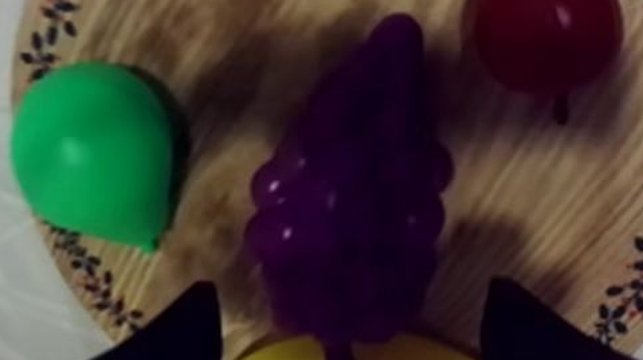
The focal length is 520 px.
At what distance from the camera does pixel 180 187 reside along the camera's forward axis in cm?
23.1

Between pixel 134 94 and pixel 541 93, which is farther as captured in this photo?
pixel 134 94

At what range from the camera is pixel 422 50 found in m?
0.171

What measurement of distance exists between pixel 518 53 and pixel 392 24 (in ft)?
0.146

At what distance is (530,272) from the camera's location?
0.209m

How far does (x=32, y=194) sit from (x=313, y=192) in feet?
0.346

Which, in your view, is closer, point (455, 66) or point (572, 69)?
point (572, 69)

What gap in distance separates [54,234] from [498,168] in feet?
0.719

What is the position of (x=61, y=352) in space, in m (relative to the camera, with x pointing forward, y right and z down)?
(0.296, -0.171, 0.113)

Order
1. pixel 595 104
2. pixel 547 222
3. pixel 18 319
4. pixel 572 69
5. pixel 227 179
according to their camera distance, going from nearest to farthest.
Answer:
1. pixel 572 69
2. pixel 595 104
3. pixel 547 222
4. pixel 227 179
5. pixel 18 319

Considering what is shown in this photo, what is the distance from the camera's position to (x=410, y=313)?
0.176 m

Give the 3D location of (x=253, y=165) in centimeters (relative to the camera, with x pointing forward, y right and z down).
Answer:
(22.0, -2.9, -0.6)

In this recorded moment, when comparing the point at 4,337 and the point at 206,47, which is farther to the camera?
the point at 4,337

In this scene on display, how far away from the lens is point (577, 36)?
0.442ft

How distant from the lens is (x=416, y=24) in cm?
16.9

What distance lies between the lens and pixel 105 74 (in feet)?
0.578

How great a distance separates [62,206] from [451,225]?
0.153 m

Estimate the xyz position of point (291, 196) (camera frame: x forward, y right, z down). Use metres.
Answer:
(0.169, -0.010, 0.005)

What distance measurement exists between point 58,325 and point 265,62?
8.48 inches

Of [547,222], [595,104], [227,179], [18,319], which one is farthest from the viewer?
[18,319]

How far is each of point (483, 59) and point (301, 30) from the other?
0.075 metres

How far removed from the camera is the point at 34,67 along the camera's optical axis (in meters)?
0.218

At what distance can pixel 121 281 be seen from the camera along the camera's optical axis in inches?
9.86
